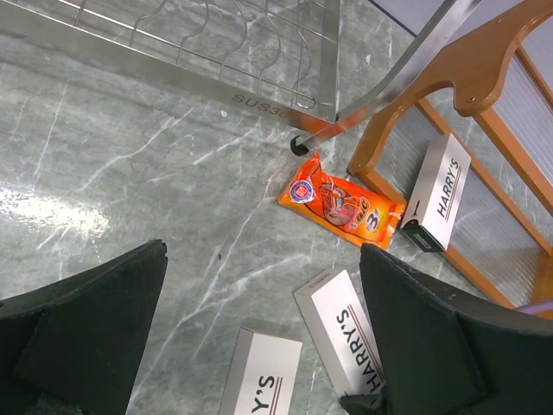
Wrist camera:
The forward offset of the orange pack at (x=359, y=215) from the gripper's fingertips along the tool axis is 6.7 inches.
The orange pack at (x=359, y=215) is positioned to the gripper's right.
